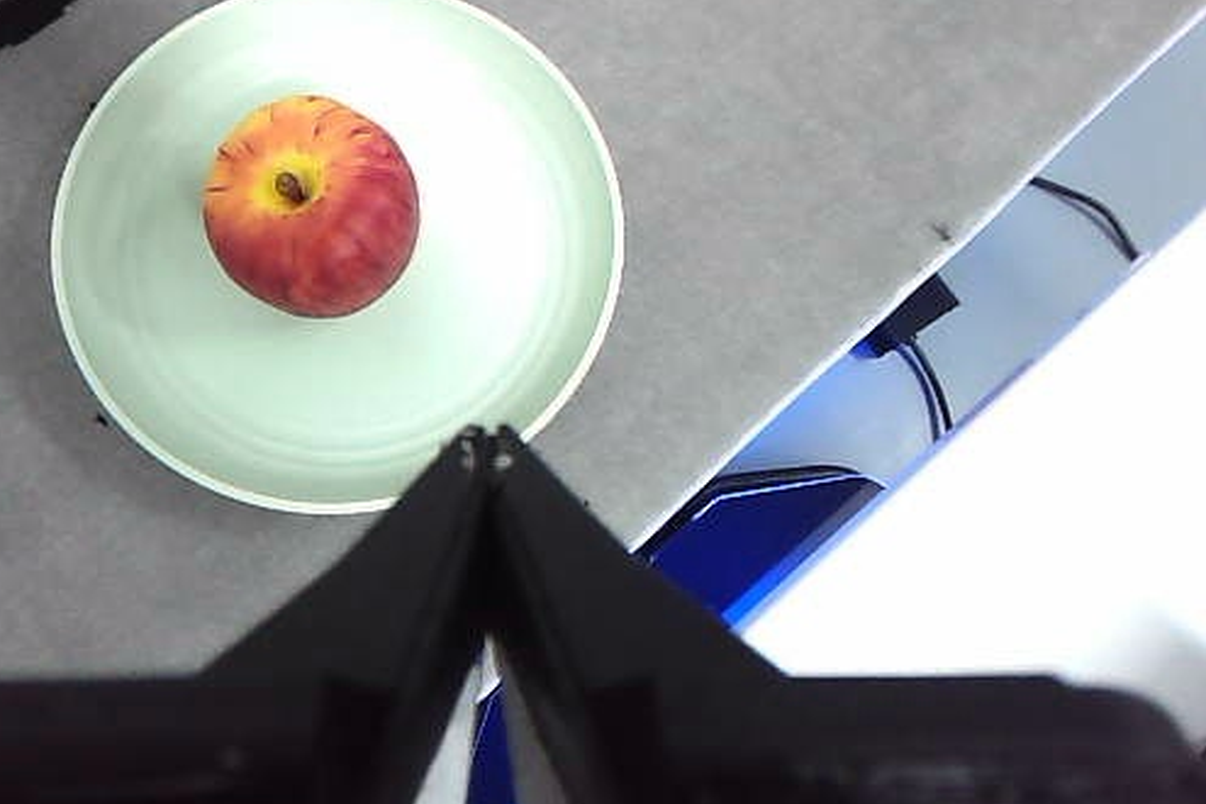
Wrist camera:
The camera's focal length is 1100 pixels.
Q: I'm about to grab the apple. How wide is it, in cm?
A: It's about 7.1 centimetres across.
